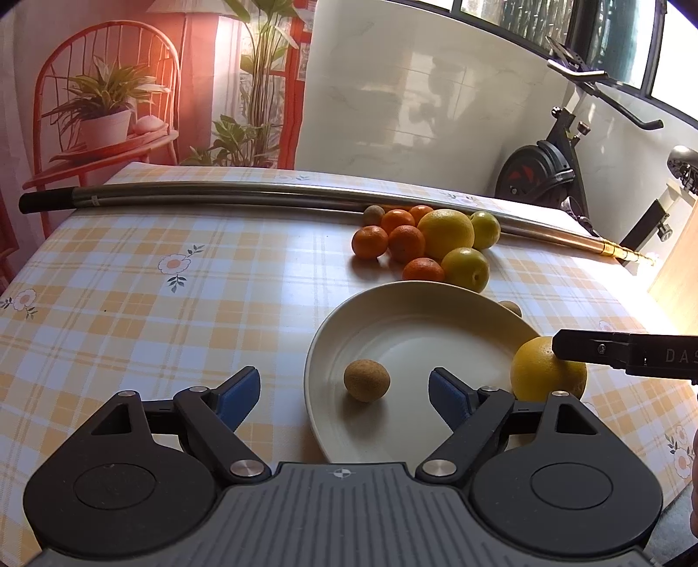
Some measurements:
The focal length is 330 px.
* **further back: the plate at pixel (332,349) or the spot at (271,137):** The spot at (271,137)
* **the exercise bike at pixel (550,170) ↔ the pole at pixel (262,199) distance:** 47 inches
* **camera range to the kiwi at pixel (367,380):** 7 inches
* **the checked cloth at pixel (144,305) distance from the kiwi at pixel (367,380):** 7 inches
